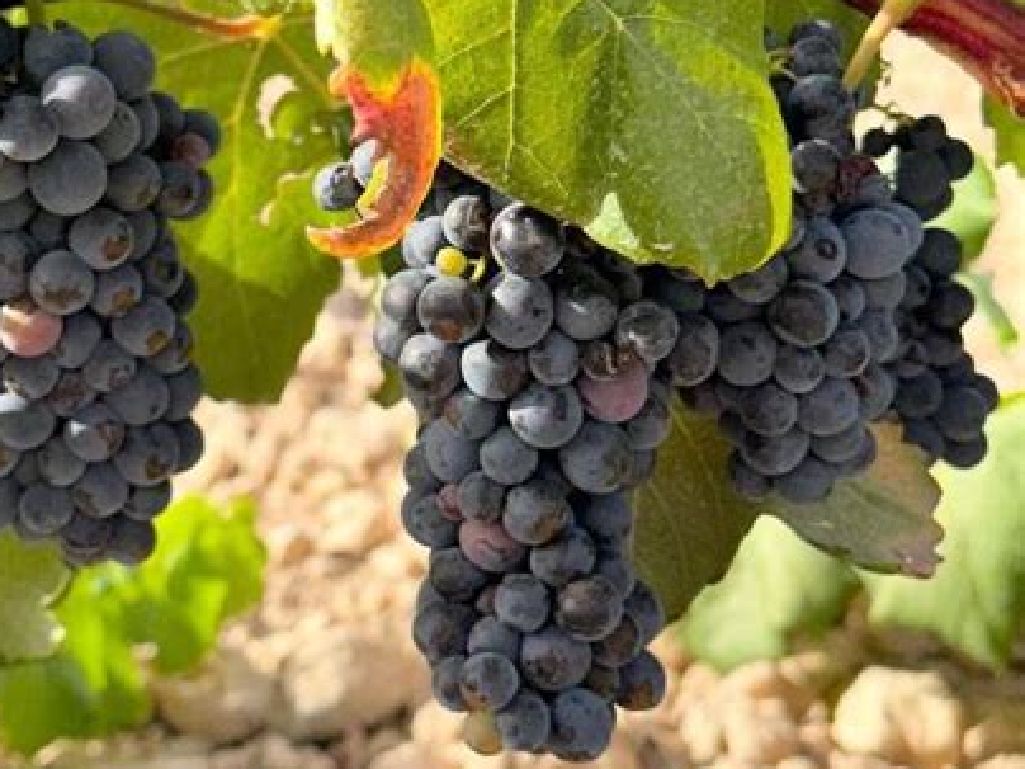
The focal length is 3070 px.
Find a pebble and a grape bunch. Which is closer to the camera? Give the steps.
Pebble: at (899, 719), depth ≈ 114.1 cm
Grape bunch: at (526, 463), depth ≈ 81.6 cm
Comparison: 81.6 < 114.1
Closer to the camera: grape bunch
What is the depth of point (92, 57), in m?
0.894
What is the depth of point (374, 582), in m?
1.288
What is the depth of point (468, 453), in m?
0.826
